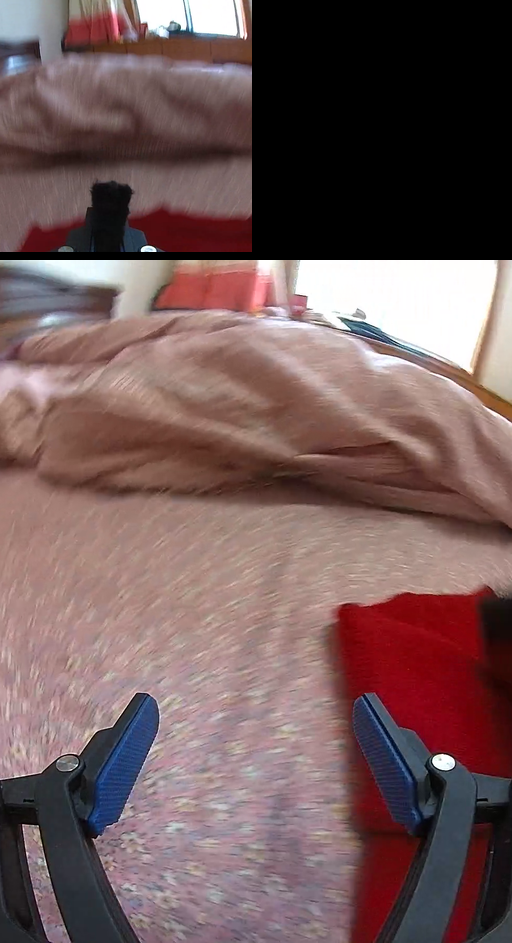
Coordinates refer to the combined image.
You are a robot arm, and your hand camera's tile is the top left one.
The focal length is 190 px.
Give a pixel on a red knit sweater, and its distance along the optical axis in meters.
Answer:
[221,247], 0.177 meters

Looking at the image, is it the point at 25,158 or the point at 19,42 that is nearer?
the point at 25,158

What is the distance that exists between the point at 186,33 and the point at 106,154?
6.998ft

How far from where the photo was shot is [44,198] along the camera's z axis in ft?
0.988

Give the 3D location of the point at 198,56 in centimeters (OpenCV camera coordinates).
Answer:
(73.9, -73.1, 179.3)

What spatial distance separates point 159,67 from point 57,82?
229mm

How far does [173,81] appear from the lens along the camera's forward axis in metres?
0.325

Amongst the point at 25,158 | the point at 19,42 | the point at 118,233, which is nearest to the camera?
the point at 118,233

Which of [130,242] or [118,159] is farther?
[118,159]

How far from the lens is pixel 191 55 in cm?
181.1

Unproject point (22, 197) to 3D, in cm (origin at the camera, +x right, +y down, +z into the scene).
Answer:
(-19.4, 12.9, 30.6)

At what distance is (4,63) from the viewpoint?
51.83 inches

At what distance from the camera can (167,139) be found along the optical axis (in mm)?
321

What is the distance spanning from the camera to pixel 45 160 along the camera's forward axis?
15.35 inches

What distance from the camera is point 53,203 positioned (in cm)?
28.6

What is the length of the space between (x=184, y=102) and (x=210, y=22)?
237.5cm

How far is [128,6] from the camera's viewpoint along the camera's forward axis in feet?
7.022

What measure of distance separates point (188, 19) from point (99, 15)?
106.0cm
